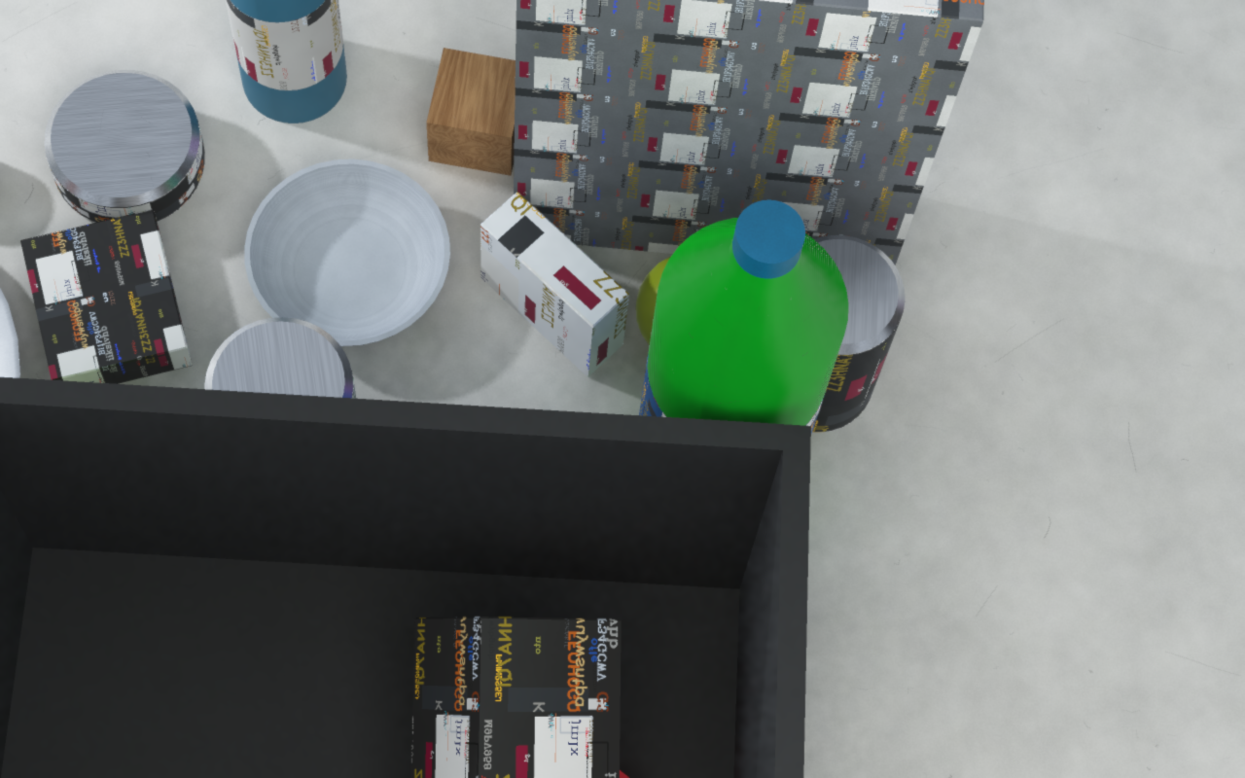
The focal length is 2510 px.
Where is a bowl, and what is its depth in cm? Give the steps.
Location: (348, 250)
Opposite edges: (256, 211), (441, 287)
Size in pixels = √((441 − 256)² + (287 − 211)²) = 200 px
True size ≈ 11.1 cm
Depth = focal length × true size / size in pixels = 2510 × 11.1 / 200 = 139.3 cm
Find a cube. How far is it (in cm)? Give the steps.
Location: (473, 112)
Opposite edges: (465, 167), (485, 55)
Size in pixels = √((485 − 465)² + (167 − 55)²) = 114 px
True size ≈ 6.5 cm
Depth = focal length × true size / size in pixels = 2510 × 6.5 / 114 = 143.1 cm
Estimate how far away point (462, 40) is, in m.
1.454
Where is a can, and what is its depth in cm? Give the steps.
Location: (124, 146)
Opposite edges: (45, 147), (202, 144)
Size in pixels = √((202 − 45)² + (147 − 144)²) = 157 px
True size ≈ 8.6 cm
Depth = focal length × true size / size in pixels = 2510 × 8.6 / 157 = 137.5 cm
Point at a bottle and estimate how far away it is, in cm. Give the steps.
Location: (746, 323)
Opposite edges: (657, 300), (845, 328)
Size in pixels = √((845 − 657)² + (328 − 300)²) = 190 px
True size ≈ 8.6 cm
Depth = focal length × true size / size in pixels = 2510 × 8.6 / 190 = 113.6 cm
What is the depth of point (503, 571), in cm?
132.8
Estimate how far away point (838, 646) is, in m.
1.332
